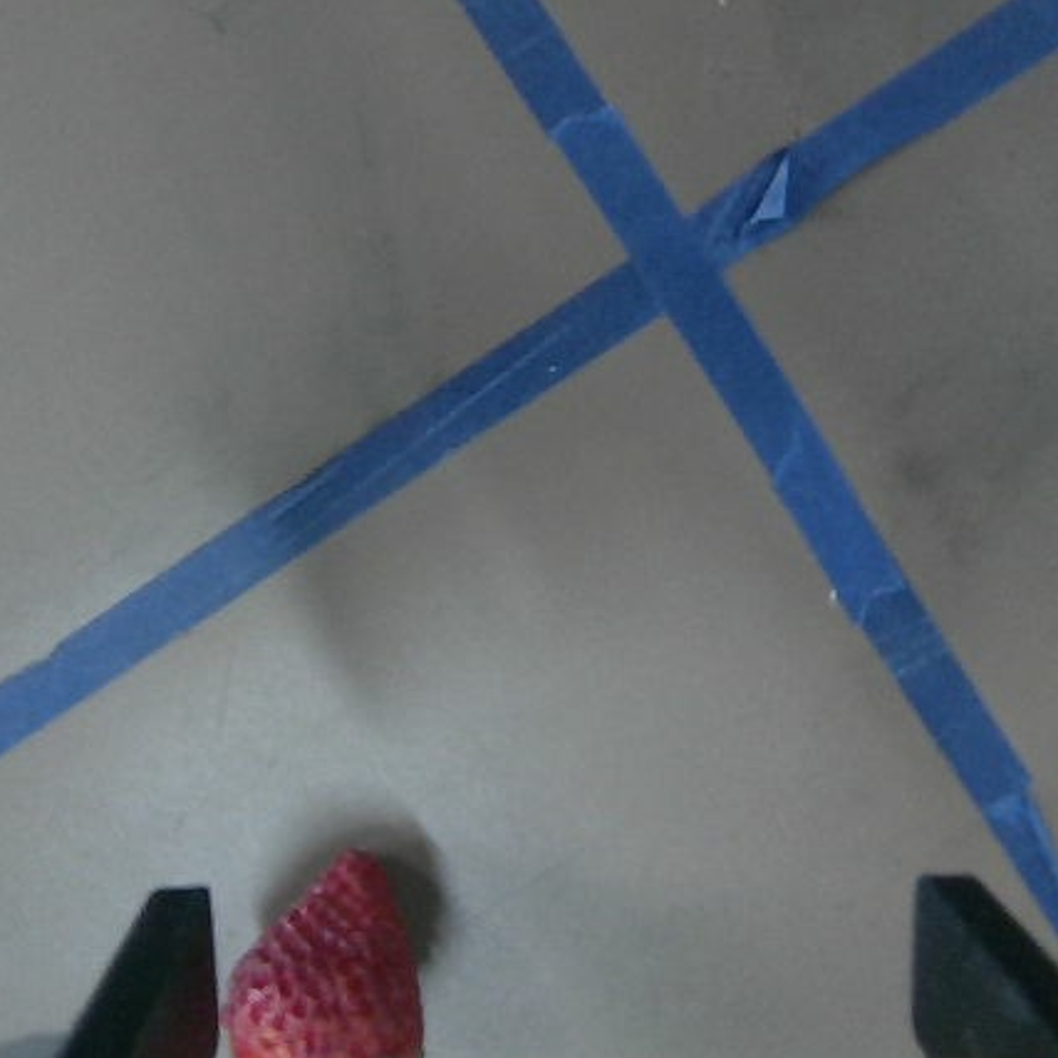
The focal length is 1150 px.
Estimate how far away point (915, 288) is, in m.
0.173
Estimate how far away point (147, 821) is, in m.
0.191
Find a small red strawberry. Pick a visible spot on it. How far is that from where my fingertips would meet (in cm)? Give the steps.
Where the fingertips would meet: at (557, 908), depth ≈ 16.0 cm
Small red strawberry: at (325, 992), depth ≈ 16.7 cm
Ahead = object depth - fingertip depth = 16.7 - 16.0 = 0.7 cm
Right of the fingertips ≈ -3.3 cm
Down from the fingertips ≈ 1.5 cm
Total distance = √(ahead² + right² + down²) = √(0.7² + (-3.3)² + 1.5²) = 3.7 cm
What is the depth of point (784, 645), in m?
0.182
